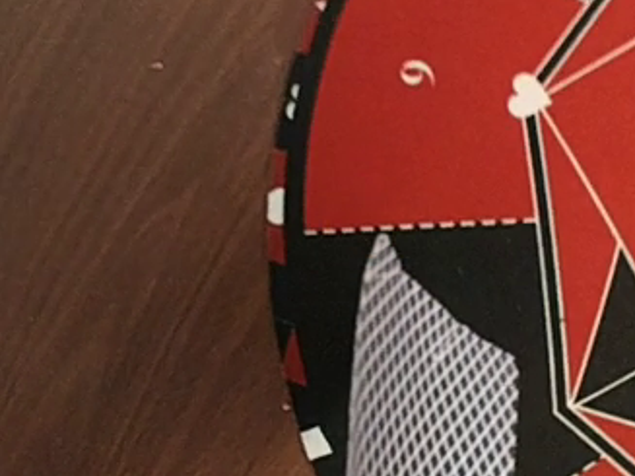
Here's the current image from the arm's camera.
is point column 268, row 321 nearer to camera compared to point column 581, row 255 no
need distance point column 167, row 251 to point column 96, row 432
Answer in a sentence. From point column 167, row 251 to point column 96, row 432 it is 9.4 cm.
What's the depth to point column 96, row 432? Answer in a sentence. The z-distance from the camera to point column 96, row 432 is 28.7 cm.
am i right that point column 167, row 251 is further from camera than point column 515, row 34 yes
